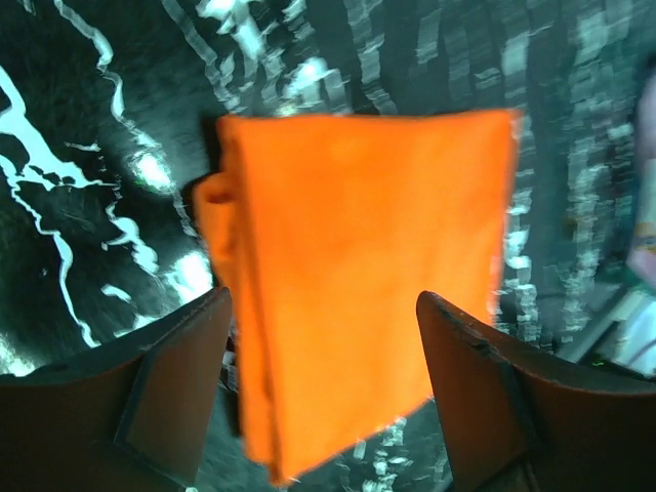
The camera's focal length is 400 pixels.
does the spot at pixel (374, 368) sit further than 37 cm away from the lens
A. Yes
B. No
B.
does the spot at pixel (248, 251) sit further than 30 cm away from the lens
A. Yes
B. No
B.
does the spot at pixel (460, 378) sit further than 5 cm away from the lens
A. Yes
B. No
A.
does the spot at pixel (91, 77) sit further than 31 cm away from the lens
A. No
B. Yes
A.
